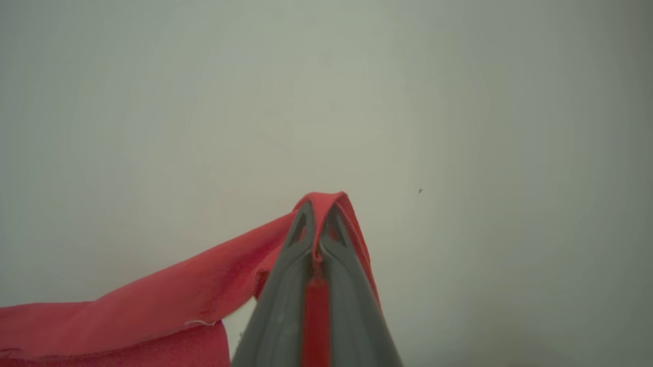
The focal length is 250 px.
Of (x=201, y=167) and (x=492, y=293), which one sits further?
(x=492, y=293)

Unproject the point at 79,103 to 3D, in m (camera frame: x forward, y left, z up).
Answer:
(0.311, 0.325, 0.130)

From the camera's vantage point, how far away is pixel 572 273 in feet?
1.379

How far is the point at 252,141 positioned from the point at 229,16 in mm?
162

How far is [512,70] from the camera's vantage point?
0.365 metres

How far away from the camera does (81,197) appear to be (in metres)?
0.327

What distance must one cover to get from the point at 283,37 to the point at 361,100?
5.20 inches

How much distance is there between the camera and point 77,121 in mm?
314

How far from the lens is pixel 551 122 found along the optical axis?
0.382 meters

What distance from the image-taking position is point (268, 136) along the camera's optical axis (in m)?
0.344

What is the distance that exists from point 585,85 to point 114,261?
0.768 meters

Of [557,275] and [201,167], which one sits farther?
[557,275]

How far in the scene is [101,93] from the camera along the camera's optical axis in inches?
12.29

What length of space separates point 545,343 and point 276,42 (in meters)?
0.669

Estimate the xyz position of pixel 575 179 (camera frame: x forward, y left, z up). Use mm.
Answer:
(399, -413, 38)

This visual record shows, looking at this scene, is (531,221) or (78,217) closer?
(78,217)

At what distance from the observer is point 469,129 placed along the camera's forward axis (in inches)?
14.63
